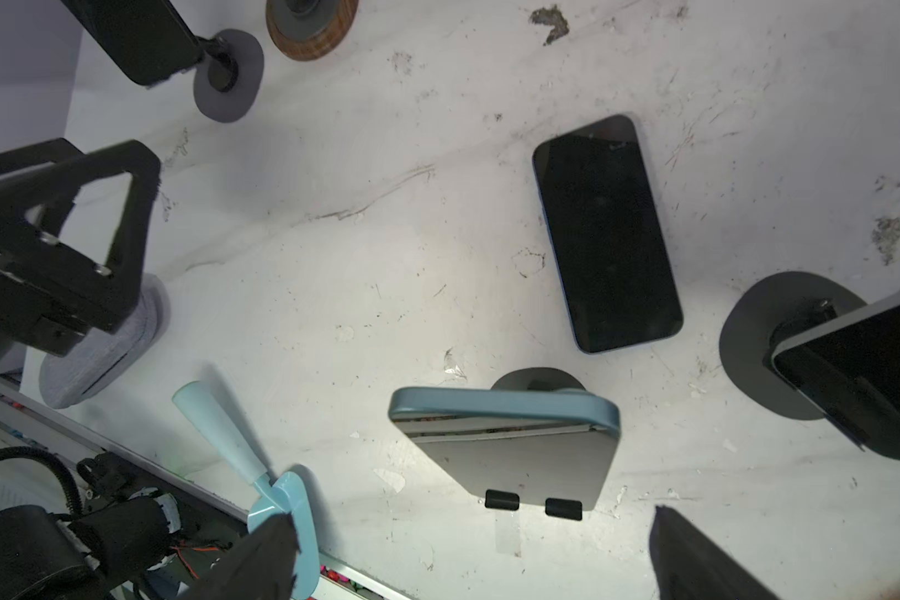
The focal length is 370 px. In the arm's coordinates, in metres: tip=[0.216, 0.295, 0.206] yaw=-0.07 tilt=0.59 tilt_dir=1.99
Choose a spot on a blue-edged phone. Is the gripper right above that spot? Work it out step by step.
Blue-edged phone: pixel (503, 438)
Where the gripper would land: (541, 400)
Offset right in the picture ≈ 0.006 m (as if seen from straight overhead; perspective puts the point's pixel left of the landing spot)
Offset up in the picture ≈ 0.016 m (as if seen from straight overhead; perspective puts the point's pixel below the landing spot)
Picture right, in the arm's axes = (cos(yaw), sin(yaw)) = (cos(-0.07), sin(-0.07)) = (0.998, -0.070)
Picture up, in the arm's axes = (-sin(yaw), cos(yaw)) = (0.070, 0.998)
Move = offset right · picture right + offset up · picture up = 0.006 · (0.998, -0.070) + 0.016 · (0.070, 0.998) = (0.007, 0.016) m
Target = tip + move = (0.216, 0.295) + (0.007, 0.016) = (0.223, 0.311) m
Distance to move = √(0.007² + 0.016²) = 0.017 m
Lined up (within 0.02 m)? 0.017 < 0.02, so yes
